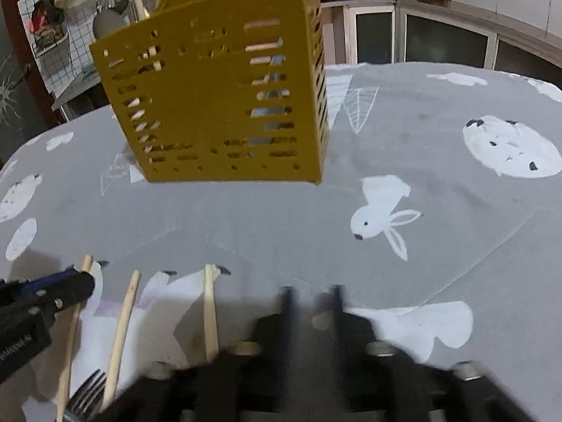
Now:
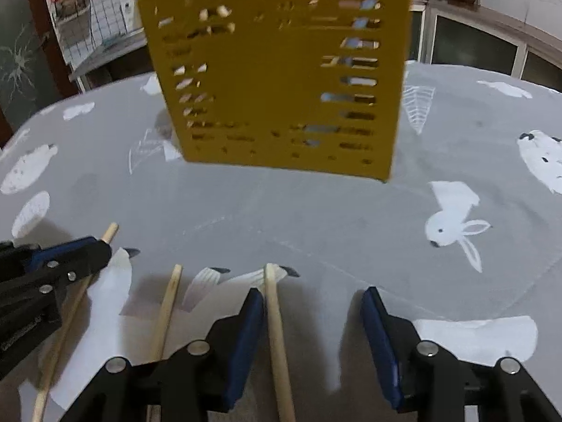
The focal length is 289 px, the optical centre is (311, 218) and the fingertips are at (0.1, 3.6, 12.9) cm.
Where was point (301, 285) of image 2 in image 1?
[233, 281]
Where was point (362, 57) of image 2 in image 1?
[278, 73]
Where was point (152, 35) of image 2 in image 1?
[104, 74]
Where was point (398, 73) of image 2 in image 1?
[310, 84]
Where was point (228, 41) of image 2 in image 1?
[169, 73]
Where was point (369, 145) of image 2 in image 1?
[295, 151]
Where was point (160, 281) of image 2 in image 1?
[123, 285]
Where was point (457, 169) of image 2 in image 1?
[393, 163]
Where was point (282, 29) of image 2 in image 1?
[214, 56]
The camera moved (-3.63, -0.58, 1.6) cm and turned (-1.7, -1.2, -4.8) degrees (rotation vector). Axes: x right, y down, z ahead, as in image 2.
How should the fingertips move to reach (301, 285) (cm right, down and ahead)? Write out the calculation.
In image 1: (233, 281)
Lens distortion: small
With the camera's turn undone = (233, 281) rotated by (1.7, 1.2, 4.8) degrees = (235, 265)
Disparity in x = 235 - 301 = -66 px
Pixels from centre = 235 - 311 = -76 px
Depth = (focal length * move right - pixels from centre * move ahead) / disparity = (289 * (-3.63) - (-76) * 1.6) / (-66) = (-1049.07 - (-121.6)) / (-66) = -927.47 / (-66) = 14.1 cm
Right of the camera = (x - centre x) * depth / focal length = (301 - 311) * 14.1 / 289 = -0.5 cm
Down from the camera = (y - centre y) * depth / focal length = (285 - 218) * 14.1 / 289 = 3.3 cm
From the fingertips = (right, down, depth) - fingertips = (-0.5, 3.3, 14.1) - (0.1, 3.6, 12.9) = (-0.6, -0.3, 1.2) cm
Between the fingers? maybe
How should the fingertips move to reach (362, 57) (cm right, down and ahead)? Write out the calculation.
In image 1: (278, 73)
Lens distortion: too large to triangulate
Estimated depth ~ 12.5 cm
Right of the camera ~ 2.6 cm
Down from the camera ~ -7.9 cm
From the fingertips = (right, down, depth) - fingertips = (2.6, -7.9, 12.5) - (0.1, 3.6, 12.9) = (2.5, -11.5, -0.4) cm
Between the fingers? no
